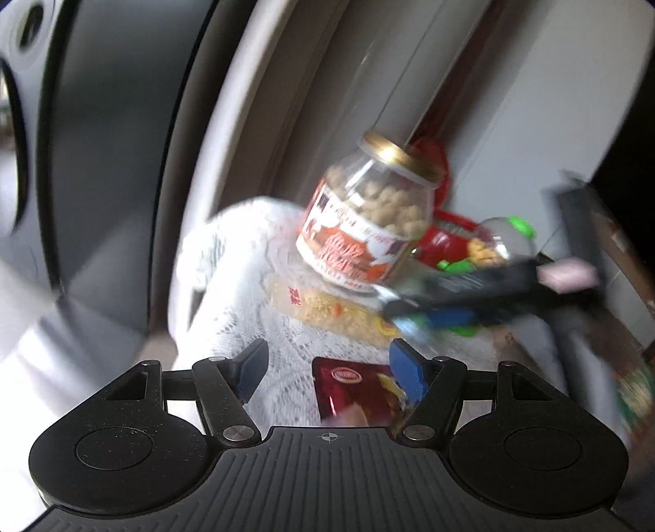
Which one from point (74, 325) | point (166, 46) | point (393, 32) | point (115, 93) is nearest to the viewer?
point (166, 46)

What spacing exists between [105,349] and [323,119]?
75.7cm

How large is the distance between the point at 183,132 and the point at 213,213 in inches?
5.67

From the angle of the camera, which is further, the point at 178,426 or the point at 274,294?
the point at 274,294

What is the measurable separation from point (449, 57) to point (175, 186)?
64.3cm

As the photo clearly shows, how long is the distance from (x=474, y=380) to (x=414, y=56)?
642mm

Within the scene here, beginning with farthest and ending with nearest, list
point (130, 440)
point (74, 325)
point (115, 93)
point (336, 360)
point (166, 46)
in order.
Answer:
1. point (74, 325)
2. point (115, 93)
3. point (166, 46)
4. point (336, 360)
5. point (130, 440)

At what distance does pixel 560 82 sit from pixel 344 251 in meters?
0.922

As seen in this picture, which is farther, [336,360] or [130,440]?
[336,360]

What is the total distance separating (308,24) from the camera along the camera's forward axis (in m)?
0.358

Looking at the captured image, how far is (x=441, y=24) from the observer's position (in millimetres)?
457

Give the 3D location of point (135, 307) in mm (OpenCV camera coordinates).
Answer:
(-450, 87, 605)

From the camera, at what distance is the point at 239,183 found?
0.491 m

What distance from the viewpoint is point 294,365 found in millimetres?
202

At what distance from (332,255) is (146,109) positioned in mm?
378

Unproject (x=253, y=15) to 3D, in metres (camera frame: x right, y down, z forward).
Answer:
(-0.105, -0.351, 0.304)

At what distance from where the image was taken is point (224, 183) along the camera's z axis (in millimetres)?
458

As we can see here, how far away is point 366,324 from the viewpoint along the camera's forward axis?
0.255 metres

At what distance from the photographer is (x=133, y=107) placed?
35.9cm

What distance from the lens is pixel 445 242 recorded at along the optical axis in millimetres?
612

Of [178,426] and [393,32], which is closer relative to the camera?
[178,426]

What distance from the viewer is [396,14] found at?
442 millimetres

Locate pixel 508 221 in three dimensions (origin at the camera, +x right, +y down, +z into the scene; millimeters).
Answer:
(193, -52, 288)
